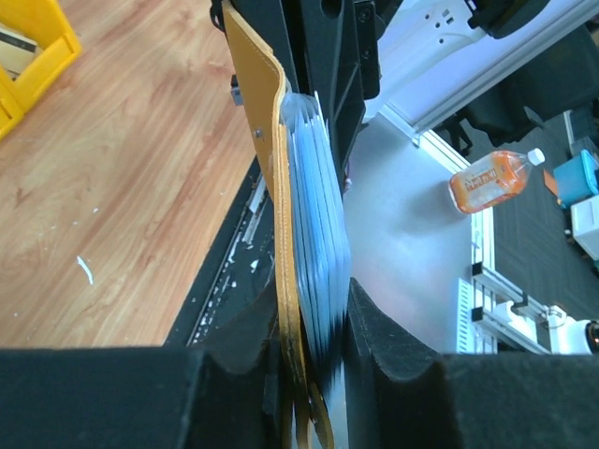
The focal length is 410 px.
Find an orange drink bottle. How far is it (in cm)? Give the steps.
Position in the image: (492, 180)
Edge pixels: (452, 198), (542, 155)
Apparent size = √((542 - 452)² + (198 - 155)²) = 100 px
Actual size ≈ 20.2 cm
Depth = focal length × actual size / apparent size = 410 × 20.2 / 100 = 82.8 cm
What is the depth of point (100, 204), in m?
0.466
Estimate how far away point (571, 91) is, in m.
2.199
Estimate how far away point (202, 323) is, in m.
0.488
